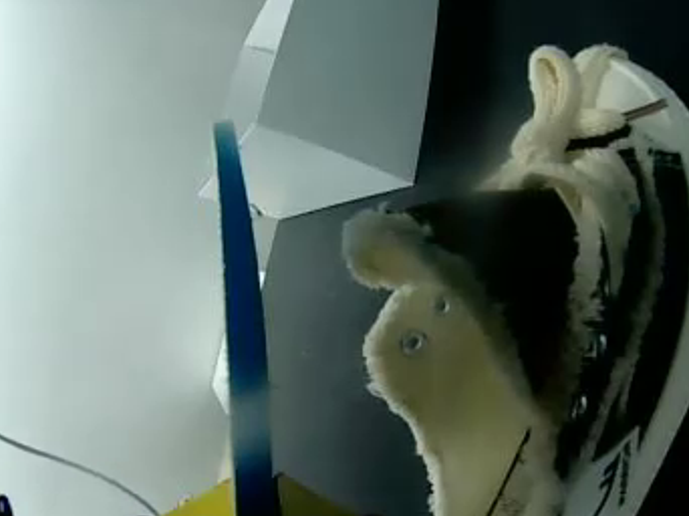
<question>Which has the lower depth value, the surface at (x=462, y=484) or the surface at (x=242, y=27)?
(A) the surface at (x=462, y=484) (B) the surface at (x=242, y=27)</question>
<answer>(A) the surface at (x=462, y=484)</answer>
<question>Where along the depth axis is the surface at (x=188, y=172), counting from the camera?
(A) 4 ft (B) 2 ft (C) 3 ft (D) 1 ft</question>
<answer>(A) 4 ft</answer>
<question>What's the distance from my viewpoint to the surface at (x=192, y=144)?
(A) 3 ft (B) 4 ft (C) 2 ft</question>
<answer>(B) 4 ft</answer>
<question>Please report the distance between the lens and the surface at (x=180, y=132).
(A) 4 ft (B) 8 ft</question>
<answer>(A) 4 ft</answer>
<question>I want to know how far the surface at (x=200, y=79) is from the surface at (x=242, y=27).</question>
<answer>1 ft</answer>
